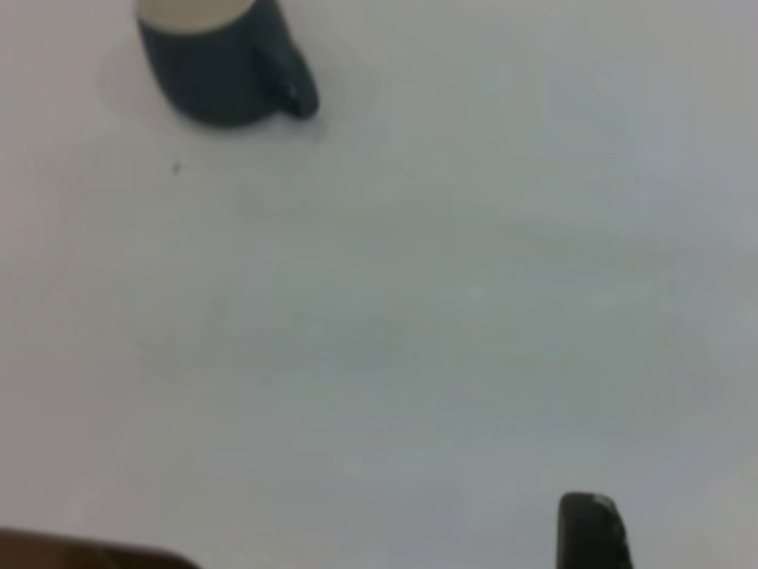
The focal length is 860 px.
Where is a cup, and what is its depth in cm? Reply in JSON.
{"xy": [228, 64], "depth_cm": 53.5}
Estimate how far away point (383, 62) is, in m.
0.61
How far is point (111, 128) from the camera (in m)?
0.60
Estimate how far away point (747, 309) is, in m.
0.52
